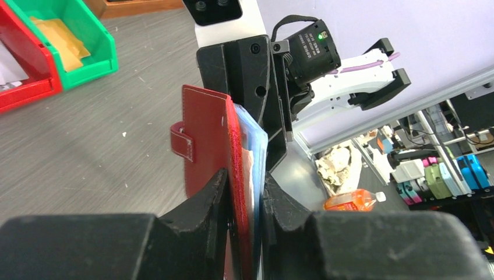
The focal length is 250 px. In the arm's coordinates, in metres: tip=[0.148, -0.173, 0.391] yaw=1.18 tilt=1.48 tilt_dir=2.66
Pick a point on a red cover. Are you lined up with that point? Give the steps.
Red cover: at (196, 144)
Where the gripper would land if lowered straight down: (82, 252)
Error right in the image ≈ -0.022 m, ignoring height (the point only appears right of the landing spot because of the viewpoint)
Error up in the image ≈ 0.018 m
Image right, in the arm's axes = (cos(yaw), sin(yaw)) = (cos(1.18), sin(1.18)) = (0.381, 0.925)
Image up, in the arm's axes = (-sin(yaw), cos(yaw)) = (-0.925, 0.381)
Move = error right × image right + error up × image up = -0.022 × (0.381, 0.925) + 0.018 × (-0.925, 0.381) = (-0.025, -0.013) m
Target = tip + move = (0.148, -0.173) + (-0.025, -0.013) = (0.123, -0.186) m
Length of the move = √((-0.025)² + (-0.013)²) = 0.028 m
Lined up (within 0.02 m)? 0.028 ≥ 0.02, so no
